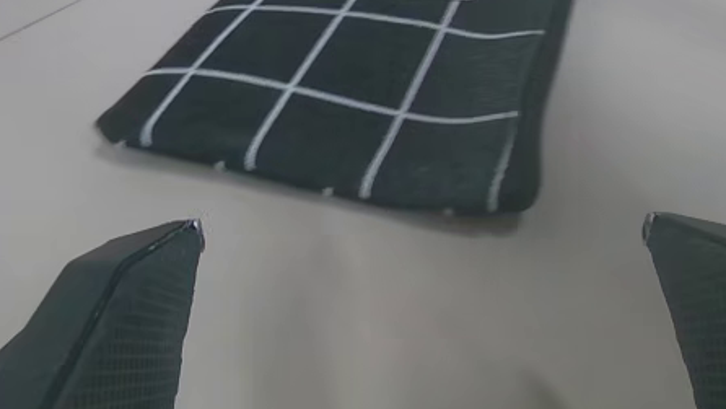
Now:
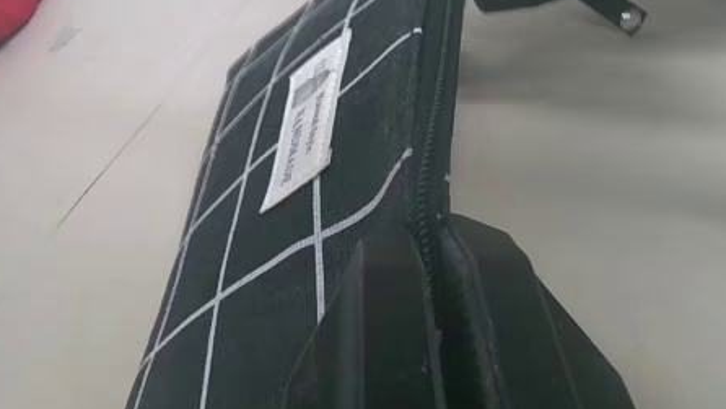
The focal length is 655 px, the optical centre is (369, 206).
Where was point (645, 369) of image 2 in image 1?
[660, 77]
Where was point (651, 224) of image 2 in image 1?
[702, 15]
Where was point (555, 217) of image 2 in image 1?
out of view
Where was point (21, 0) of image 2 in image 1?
out of view
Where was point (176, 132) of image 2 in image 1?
out of view
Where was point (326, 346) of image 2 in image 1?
on the gripper
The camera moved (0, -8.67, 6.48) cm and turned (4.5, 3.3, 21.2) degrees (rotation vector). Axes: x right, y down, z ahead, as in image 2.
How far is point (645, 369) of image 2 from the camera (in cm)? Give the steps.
Match in image 1: (660, 77)
Lens distortion: small
Without the rotation = (660, 77) rotated by (-4.5, -3.3, -21.2) degrees = (558, 45)
Parallax in y = 45 - 369 = -324 px
Pixels from centre = 45 - 206 = -161 px
Depth = (focal length * move down - pixels from centre * move ahead) / parallax = (655 * (-8.67) - (-161) * 6.48) / (-324) = (-5678.85 - (-1043.28)) / (-324) = -4635.57 / (-324) = 14.3 cm
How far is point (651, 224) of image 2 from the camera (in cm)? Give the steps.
Match in image 1: (702, 15)
Lens distortion: small
Without the rotation = (702, 15) rotated by (-4.5, -3.3, -21.2) degrees = (572, -22)
Parallax in y = -22 - 224 = -246 px
Pixels from centre = -22 - 206 = -228 px
Depth = (focal length * move down - pixels from centre * move ahead) / parallax = (655 * (-8.67) - (-228) * 6.48) / (-246) = (-5678.85 - (-1477.44)) / (-246) = -4201.41 / (-246) = 17.1 cm
